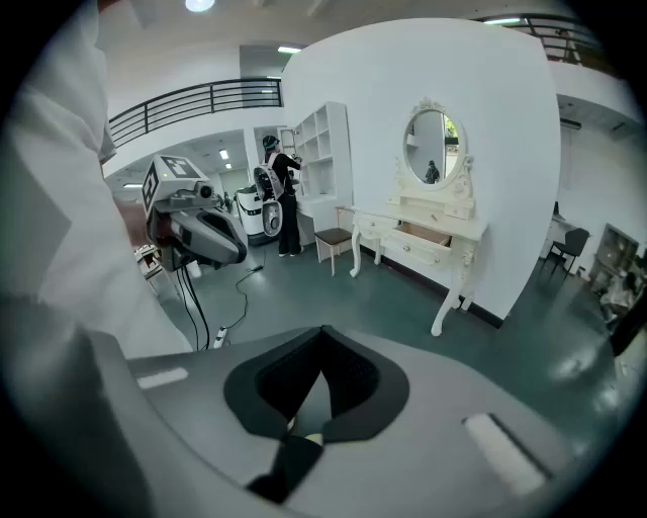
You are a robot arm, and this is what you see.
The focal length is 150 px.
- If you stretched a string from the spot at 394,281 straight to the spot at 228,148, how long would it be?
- They're about 5.13 m apart.
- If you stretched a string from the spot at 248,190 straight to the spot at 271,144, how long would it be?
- They're about 1.06 m apart.
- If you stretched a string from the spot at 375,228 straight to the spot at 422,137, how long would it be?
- They're about 0.87 m apart.
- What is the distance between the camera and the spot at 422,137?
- Maybe 0.91 m.
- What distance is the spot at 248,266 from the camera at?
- Somewhere near 2.12 m.
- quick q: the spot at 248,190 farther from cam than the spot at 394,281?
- Yes.
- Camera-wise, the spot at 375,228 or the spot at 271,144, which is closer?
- It's the spot at 375,228.
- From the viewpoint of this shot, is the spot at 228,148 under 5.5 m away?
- Yes.
